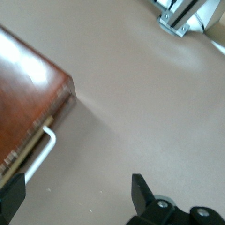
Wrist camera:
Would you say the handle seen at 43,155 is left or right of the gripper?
Easy: left.
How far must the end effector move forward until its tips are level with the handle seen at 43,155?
Approximately 0.150 meters.
